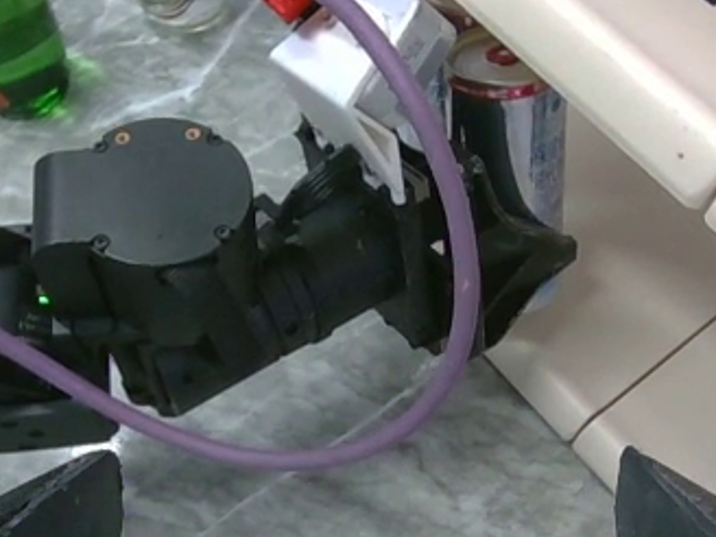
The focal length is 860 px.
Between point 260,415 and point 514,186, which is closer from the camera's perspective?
point 514,186

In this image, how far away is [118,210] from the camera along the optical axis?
0.894 ft

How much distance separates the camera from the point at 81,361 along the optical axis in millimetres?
310

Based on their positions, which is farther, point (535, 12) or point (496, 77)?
point (496, 77)

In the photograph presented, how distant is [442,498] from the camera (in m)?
0.43

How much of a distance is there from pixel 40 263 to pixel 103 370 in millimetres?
56

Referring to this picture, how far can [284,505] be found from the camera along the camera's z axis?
0.43 m

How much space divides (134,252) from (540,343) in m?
0.25

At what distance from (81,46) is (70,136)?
0.243ft

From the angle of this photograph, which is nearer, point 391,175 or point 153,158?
point 153,158

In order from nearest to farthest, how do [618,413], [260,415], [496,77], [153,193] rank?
[153,193]
[496,77]
[618,413]
[260,415]

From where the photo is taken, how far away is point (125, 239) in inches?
10.52

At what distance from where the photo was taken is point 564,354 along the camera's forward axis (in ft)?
1.46

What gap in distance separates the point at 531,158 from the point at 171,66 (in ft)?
0.98

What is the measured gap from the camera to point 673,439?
419 millimetres

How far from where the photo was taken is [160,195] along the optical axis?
27.5 cm

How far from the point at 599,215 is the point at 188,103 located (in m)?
0.27

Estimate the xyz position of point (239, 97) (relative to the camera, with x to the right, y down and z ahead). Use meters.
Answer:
(-0.076, -0.108, 0.570)

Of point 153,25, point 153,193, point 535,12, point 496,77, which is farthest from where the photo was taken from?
point 153,25

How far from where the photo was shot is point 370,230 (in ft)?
1.09

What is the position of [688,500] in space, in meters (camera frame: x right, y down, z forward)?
(0.045, 0.031, 0.111)

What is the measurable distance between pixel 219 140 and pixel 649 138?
139 millimetres

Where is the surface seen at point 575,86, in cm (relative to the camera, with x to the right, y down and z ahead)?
(7.3, -6.0, 29.2)
